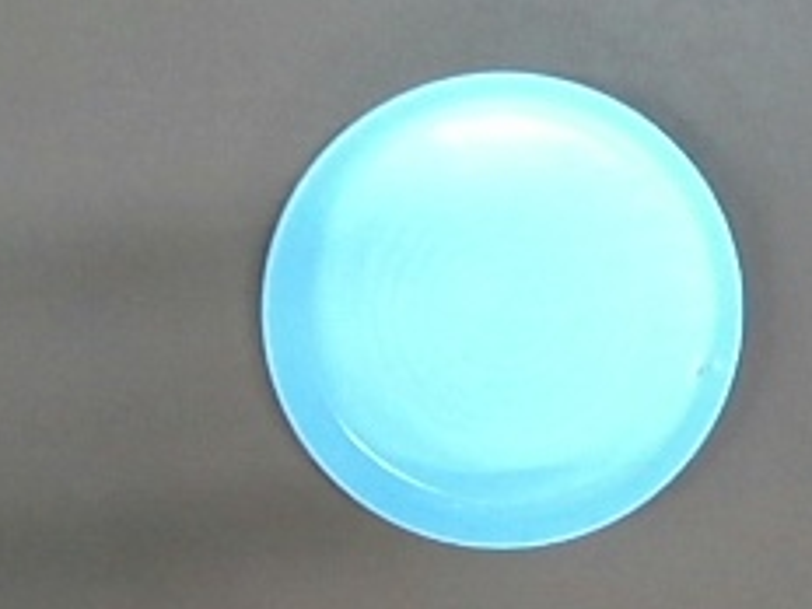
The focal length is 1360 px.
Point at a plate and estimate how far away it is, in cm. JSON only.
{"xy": [502, 306], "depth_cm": 53.0}
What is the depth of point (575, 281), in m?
0.529
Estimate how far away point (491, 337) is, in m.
0.534
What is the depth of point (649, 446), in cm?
54.4
